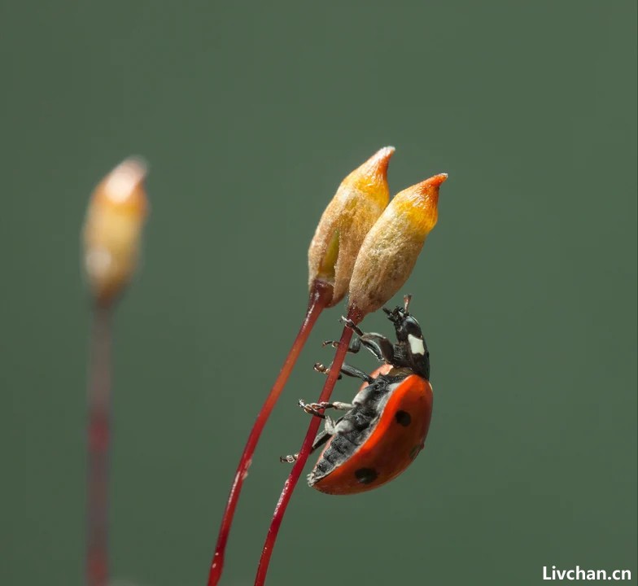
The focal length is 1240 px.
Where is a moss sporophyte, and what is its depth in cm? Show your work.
Pixel: (331, 286)
Opposite edges: (217, 583), (393, 150)
Size in pixels = sqrt((393 - 217)**2 + (583 - 150)**2) = 467 px
Real size ~ 1.7 cm
Distance from the camera = focal length * real size / size in pixels = 1240 * 1.7 / 467 = 4.5 cm
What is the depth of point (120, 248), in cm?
3.4
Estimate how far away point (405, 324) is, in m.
0.056
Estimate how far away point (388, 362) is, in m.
0.057
